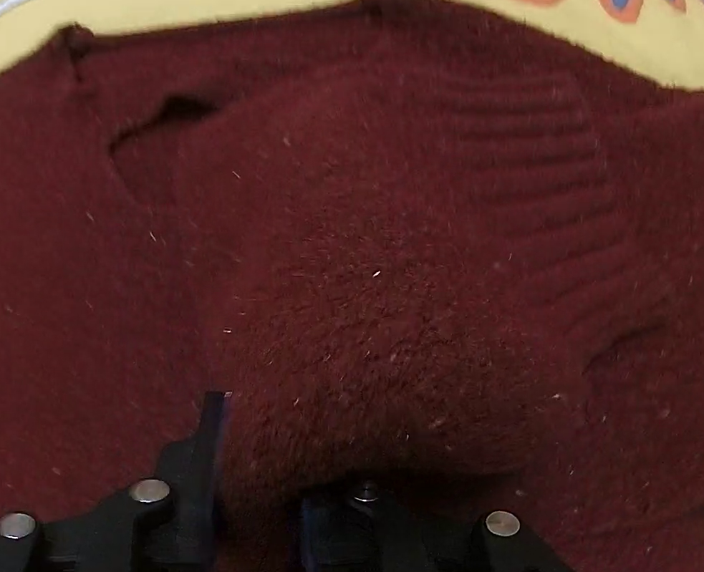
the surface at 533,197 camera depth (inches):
5.3
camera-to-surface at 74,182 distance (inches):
6.2
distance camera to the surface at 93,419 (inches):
5.3
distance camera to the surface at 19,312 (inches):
5.8
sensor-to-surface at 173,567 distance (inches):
2.3
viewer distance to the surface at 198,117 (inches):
6.3
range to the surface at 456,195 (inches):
5.3
